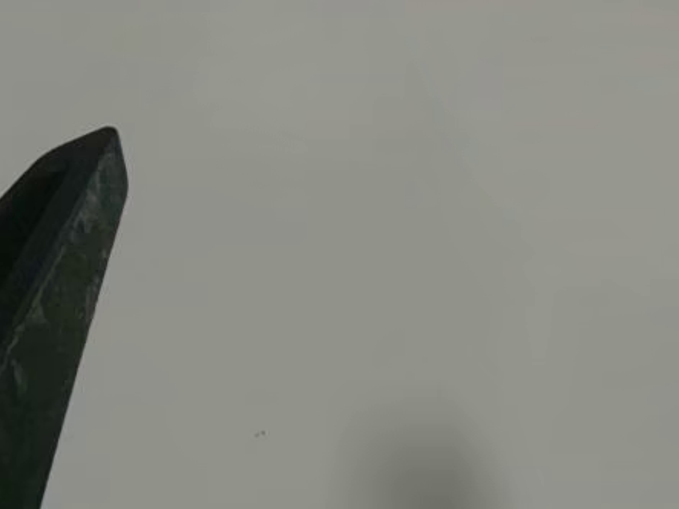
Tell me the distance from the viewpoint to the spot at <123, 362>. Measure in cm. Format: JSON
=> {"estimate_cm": 26.4}
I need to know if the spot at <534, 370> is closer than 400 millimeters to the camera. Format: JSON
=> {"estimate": true}
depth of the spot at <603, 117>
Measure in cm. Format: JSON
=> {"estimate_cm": 32.9}
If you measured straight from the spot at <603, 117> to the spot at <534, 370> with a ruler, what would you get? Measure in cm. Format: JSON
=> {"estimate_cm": 11.1}
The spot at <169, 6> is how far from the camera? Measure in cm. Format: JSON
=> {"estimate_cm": 38.1}
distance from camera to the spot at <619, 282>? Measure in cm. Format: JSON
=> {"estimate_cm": 27.8}
